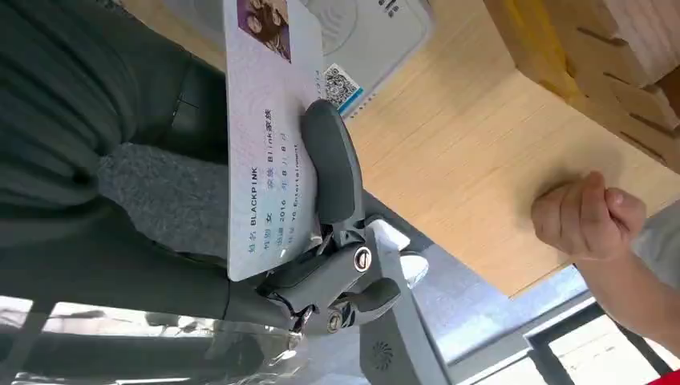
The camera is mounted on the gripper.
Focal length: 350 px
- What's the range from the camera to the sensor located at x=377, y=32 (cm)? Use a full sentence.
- The depth of the sensor located at x=377, y=32 is 18 centimetres.
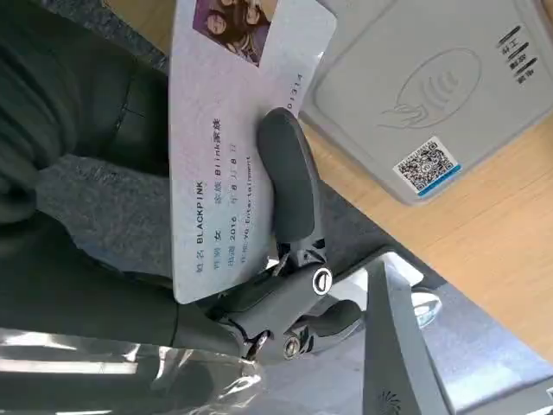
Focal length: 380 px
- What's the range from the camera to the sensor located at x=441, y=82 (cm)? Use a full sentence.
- The depth of the sensor located at x=441, y=82 is 13 centimetres.
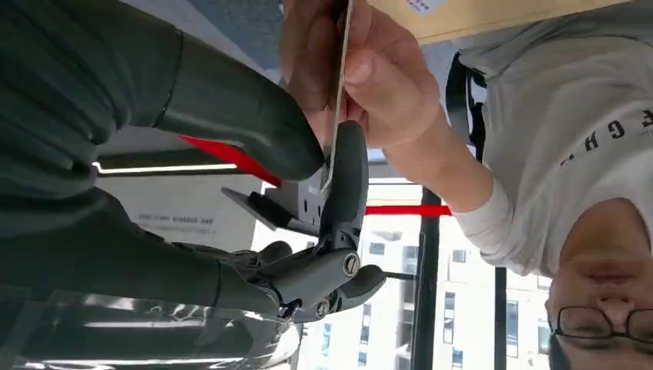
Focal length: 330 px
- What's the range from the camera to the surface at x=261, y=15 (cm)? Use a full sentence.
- The depth of the surface at x=261, y=15 is 160 centimetres.
